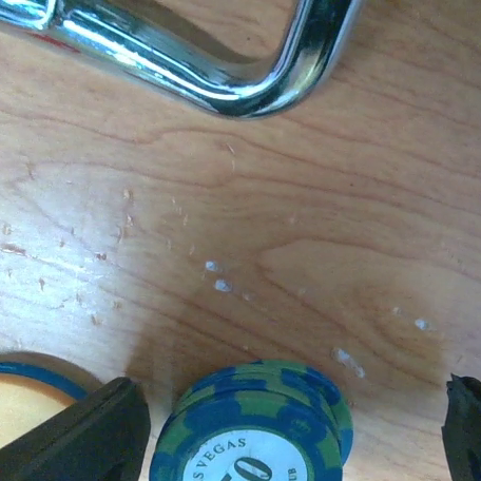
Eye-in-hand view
the metal handle at [145, 41] lateral side relative to the gripper: left
the metal handle at [145, 41] ahead of fingertips along the tool axis (metres): 0.007
the metal handle at [145, 41] vertical misalignment, end effector frame (metres): up 0.074
